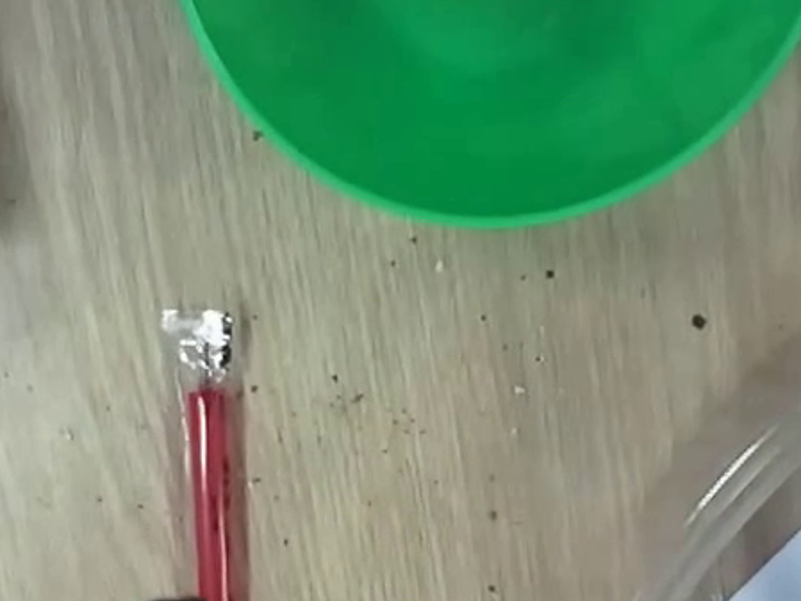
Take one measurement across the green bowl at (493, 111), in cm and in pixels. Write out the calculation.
Real size: about 14.2 cm
Opposite edges: (197, 33), (800, 33)
Size in the image = 800 - 197 = 603 px
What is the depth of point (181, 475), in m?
0.420
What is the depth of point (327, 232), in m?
0.392
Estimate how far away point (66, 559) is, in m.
0.431
